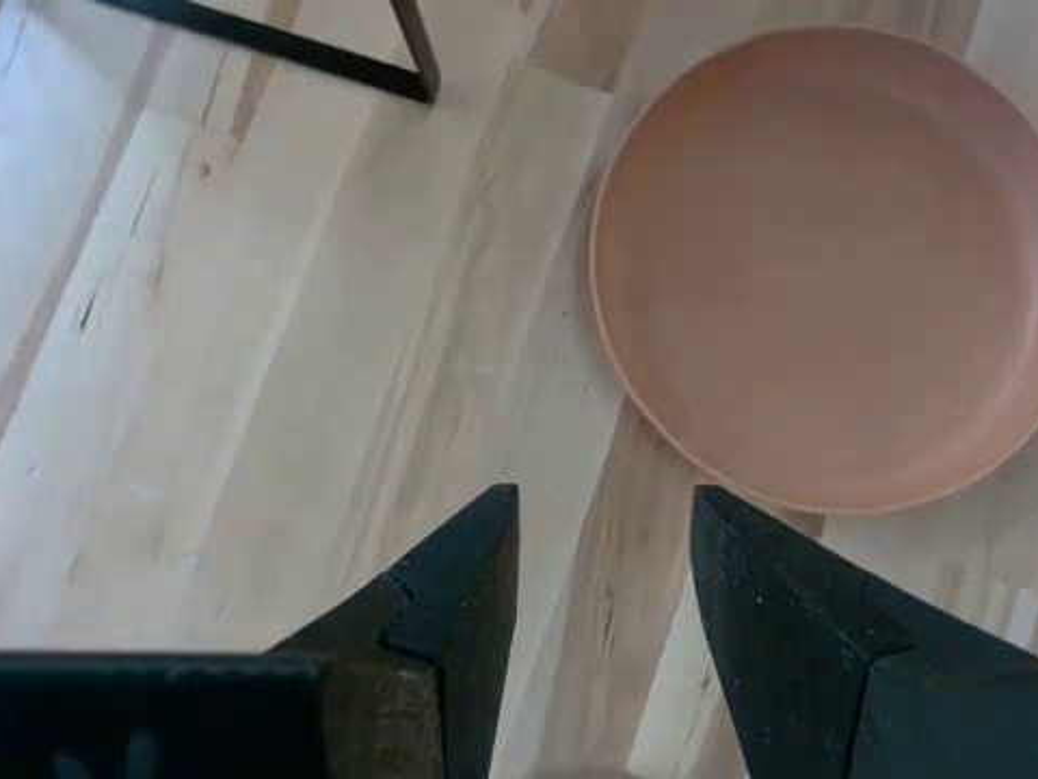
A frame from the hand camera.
<question>10 inches of clearance, enough for the terracotta plate at pixel [840, 247]? (Y/N)</question>
<answer>Y.</answer>
